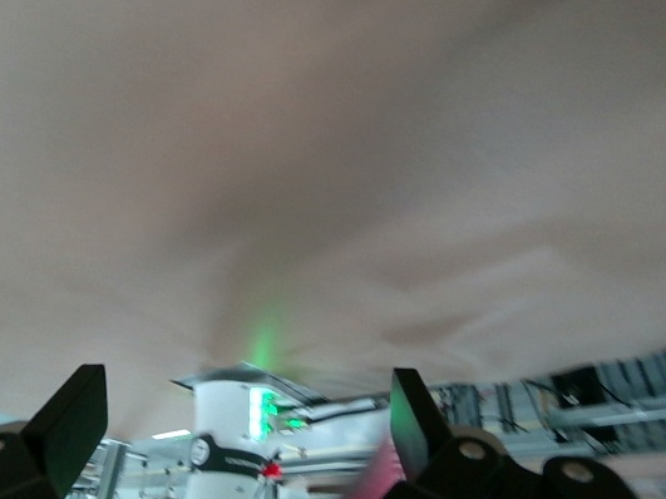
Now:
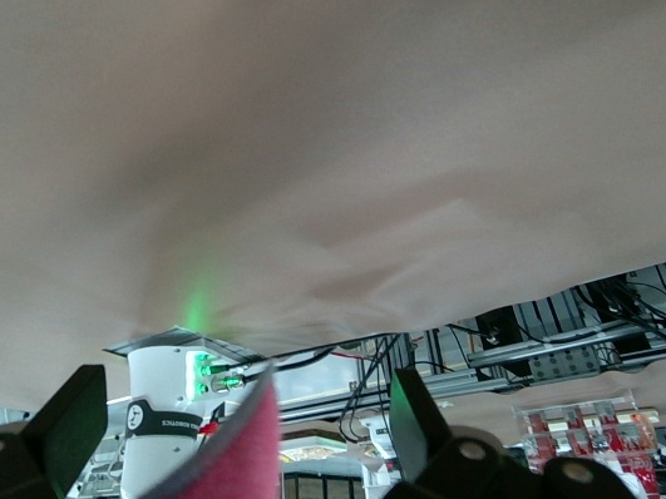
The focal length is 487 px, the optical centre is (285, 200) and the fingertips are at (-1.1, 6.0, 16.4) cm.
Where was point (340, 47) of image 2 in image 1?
[431, 89]
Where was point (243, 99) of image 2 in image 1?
[331, 140]
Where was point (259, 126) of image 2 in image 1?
[344, 166]
